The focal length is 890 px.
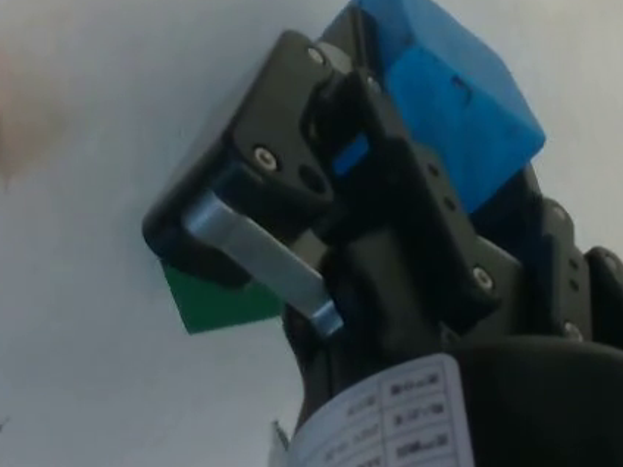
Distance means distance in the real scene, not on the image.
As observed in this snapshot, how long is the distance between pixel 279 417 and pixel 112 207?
0.182m

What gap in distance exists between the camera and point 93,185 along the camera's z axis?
0.415 metres

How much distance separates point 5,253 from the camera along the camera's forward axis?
0.435 metres

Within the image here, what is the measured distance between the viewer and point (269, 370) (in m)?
0.509

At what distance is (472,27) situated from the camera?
383 mm

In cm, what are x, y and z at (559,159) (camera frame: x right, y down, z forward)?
(12.0, -3.6, 43.4)

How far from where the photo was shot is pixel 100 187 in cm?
41.6

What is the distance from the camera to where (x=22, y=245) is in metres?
0.433

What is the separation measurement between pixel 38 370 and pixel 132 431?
0.072m

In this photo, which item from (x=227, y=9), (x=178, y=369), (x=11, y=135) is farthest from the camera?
(x=178, y=369)

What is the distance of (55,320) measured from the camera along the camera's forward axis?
1.528 ft

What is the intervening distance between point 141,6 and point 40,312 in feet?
0.588

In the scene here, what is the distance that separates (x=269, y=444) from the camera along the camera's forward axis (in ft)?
1.803

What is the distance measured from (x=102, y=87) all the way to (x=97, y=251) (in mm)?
93

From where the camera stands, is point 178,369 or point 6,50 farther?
point 178,369

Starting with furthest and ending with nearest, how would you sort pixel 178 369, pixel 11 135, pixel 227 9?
1. pixel 178 369
2. pixel 11 135
3. pixel 227 9

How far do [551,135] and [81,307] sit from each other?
25.0 cm

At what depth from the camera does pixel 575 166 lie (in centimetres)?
43.8

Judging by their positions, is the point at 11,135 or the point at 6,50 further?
the point at 11,135

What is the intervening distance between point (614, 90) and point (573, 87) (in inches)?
0.79

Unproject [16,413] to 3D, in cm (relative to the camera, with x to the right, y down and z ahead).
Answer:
(-16.6, 10.1, 50.7)

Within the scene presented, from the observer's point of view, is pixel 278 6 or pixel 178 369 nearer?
pixel 278 6

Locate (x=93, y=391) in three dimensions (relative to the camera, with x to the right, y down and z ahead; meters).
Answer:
(-0.122, 0.089, 0.503)
